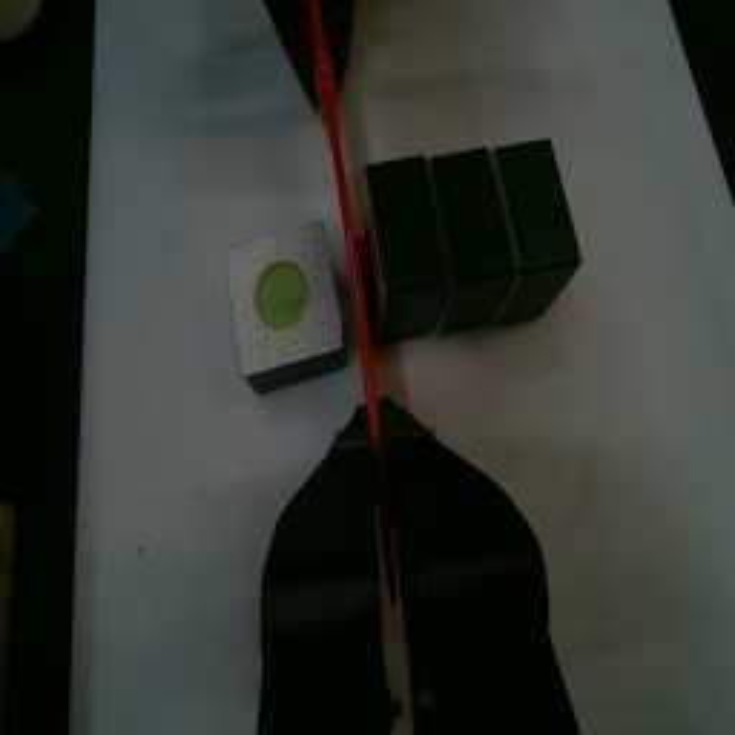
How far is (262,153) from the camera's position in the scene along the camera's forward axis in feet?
0.583

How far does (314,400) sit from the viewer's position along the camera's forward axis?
15.8 cm

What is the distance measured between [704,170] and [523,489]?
127mm

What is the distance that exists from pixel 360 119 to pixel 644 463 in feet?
0.481

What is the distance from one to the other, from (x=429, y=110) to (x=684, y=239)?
109mm

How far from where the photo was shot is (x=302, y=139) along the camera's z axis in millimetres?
178

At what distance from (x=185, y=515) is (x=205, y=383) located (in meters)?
0.035

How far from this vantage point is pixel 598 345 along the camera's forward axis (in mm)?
165

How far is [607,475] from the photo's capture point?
156 mm

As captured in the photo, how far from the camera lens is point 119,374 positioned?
0.160 metres

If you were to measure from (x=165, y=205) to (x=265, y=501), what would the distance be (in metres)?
0.096

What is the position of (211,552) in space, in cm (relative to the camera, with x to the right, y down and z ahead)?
(-5.3, 4.5, 14.9)

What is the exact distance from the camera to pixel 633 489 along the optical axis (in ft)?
0.508

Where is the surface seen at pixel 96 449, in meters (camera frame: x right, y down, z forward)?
(-0.096, 0.019, 0.154)

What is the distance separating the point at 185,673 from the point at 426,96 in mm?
185

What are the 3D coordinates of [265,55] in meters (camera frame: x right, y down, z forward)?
(-0.043, -0.101, 0.185)

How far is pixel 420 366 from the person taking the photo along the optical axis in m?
0.160

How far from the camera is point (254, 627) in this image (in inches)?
5.70
